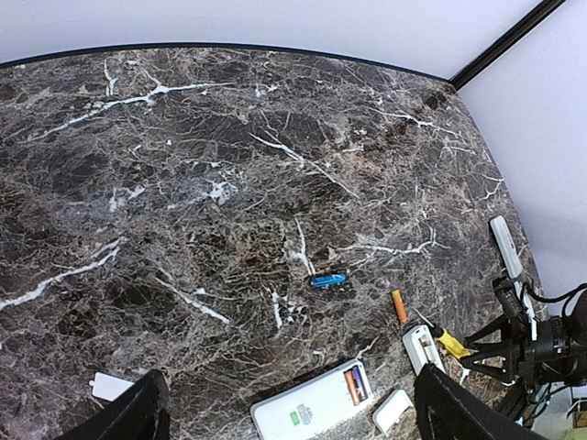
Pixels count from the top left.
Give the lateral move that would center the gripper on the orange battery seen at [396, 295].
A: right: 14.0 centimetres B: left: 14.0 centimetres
A
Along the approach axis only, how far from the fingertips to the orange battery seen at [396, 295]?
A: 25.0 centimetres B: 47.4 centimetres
A
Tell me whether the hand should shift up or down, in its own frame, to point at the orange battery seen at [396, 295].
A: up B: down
B
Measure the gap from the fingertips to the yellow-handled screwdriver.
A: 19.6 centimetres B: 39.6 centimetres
B
